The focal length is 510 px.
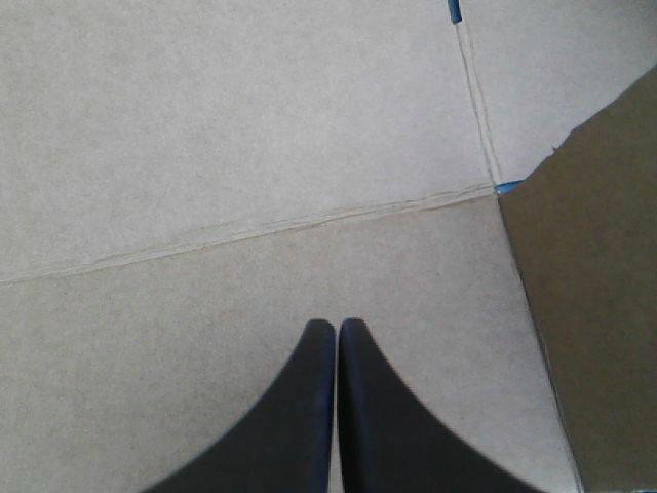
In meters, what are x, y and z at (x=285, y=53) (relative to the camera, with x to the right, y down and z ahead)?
(-0.016, -0.064, 0.194)

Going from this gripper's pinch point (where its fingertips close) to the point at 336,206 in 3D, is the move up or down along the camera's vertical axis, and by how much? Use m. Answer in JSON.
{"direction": "up", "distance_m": 0.038}

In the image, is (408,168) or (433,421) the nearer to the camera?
(433,421)

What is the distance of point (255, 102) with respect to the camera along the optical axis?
0.195 meters

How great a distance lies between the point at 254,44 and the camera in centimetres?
19.6

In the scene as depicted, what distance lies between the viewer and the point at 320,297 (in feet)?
0.613

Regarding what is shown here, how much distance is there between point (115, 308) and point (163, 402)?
0.132 ft

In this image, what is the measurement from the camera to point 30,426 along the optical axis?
0.199 metres

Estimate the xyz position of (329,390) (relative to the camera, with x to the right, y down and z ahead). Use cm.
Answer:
(0.0, 3.0, 9.1)

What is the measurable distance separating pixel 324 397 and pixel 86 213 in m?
0.152

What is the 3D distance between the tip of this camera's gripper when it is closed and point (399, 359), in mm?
67

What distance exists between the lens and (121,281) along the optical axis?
0.197 metres

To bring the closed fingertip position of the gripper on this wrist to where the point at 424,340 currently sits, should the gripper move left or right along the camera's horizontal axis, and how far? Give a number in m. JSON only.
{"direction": "right", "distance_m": 0.033}

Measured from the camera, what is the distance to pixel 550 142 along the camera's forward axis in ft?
0.592

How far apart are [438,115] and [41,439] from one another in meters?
0.195

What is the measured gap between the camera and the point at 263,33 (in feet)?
0.642

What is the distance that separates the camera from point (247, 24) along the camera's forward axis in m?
0.197

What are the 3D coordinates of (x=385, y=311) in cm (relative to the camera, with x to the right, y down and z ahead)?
(2.1, 3.2, 18.4)

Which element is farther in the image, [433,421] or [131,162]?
[131,162]

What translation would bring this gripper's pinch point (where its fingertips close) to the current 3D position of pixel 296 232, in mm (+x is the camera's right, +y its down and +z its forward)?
(-13, -28, 67)

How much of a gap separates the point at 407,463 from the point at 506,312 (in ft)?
0.412

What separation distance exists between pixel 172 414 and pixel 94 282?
0.059 meters

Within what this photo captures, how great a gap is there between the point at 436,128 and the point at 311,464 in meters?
0.143

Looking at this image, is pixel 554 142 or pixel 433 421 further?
pixel 554 142

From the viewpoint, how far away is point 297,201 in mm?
190
